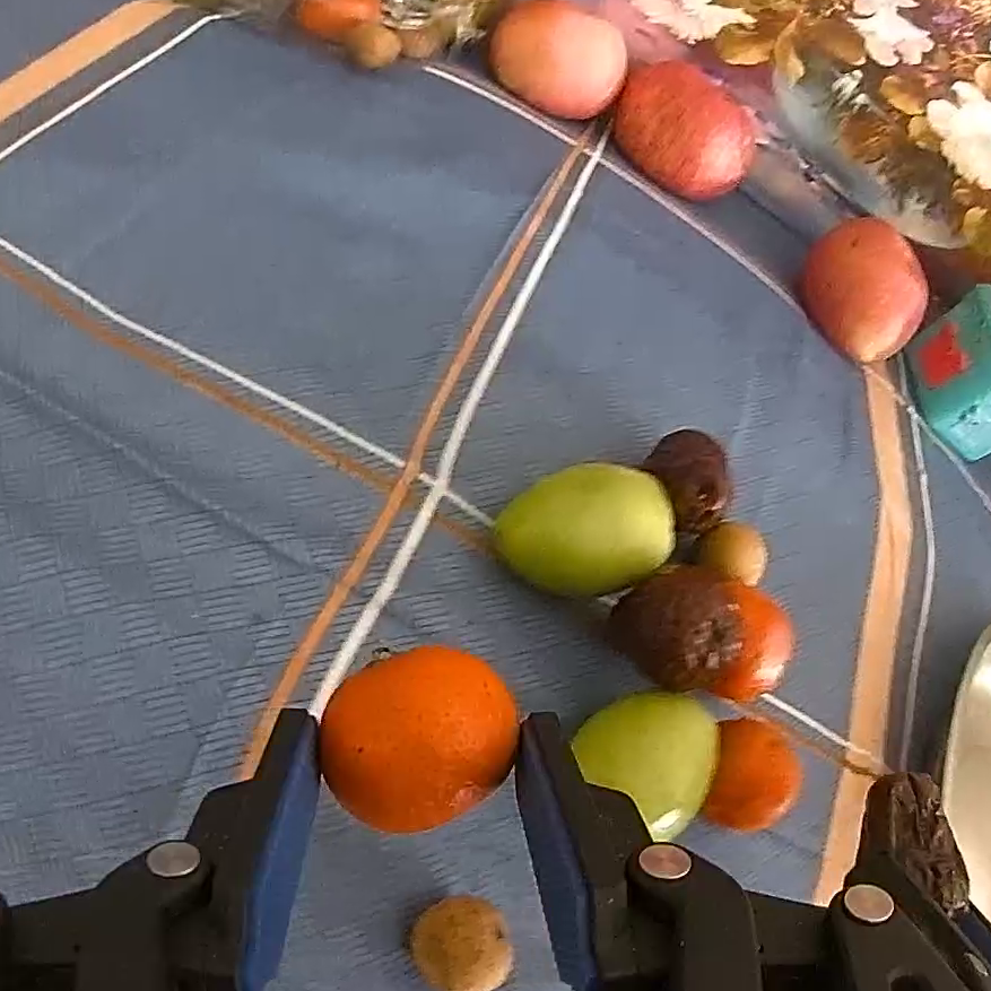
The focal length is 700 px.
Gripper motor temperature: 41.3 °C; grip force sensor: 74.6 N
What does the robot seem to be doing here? It seems to be picking up or moving a piece of fruit.
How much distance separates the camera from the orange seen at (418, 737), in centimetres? The orange seen at (418, 737) sits about 10.6 cm away.
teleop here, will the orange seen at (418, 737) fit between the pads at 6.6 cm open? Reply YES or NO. YES
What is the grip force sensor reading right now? 74.6 N
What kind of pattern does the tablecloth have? It has crossing white and orange-brown lines over a textured blue background.
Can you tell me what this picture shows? A gripper holds an orange, round fruit above a blue tablecloth scattered with green, red, orange and brown fruit-like items.
